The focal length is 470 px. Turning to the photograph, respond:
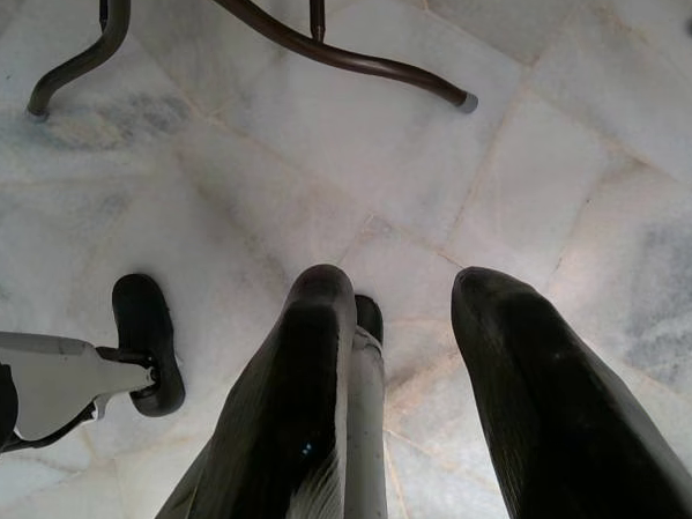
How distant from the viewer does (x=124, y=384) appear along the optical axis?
514 mm

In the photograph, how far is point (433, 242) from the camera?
654 millimetres

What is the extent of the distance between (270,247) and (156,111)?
0.887 feet

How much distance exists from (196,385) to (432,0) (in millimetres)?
654

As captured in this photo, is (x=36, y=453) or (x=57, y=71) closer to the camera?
(x=57, y=71)

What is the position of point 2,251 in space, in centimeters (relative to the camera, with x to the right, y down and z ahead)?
(-50.9, -1.2, 70.2)

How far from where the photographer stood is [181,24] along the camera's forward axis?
2.313ft

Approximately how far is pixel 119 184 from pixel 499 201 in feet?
1.813

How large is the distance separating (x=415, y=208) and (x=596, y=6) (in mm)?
397

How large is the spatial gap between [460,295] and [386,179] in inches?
22.89

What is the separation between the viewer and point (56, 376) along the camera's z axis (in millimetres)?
398

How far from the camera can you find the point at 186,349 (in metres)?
0.671

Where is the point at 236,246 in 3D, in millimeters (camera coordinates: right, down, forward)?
(-157, -18, 675)

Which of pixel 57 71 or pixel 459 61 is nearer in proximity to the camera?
pixel 57 71

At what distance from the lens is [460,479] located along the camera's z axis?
0.631 m

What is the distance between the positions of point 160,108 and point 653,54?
72.0 cm

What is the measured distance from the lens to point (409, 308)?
2.135ft

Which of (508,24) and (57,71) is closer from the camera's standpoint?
(57,71)

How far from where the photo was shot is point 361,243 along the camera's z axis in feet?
2.173

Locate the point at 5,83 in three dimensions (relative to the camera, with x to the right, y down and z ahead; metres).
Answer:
(-0.523, -0.270, 0.722)

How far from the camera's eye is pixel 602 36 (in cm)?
65.7
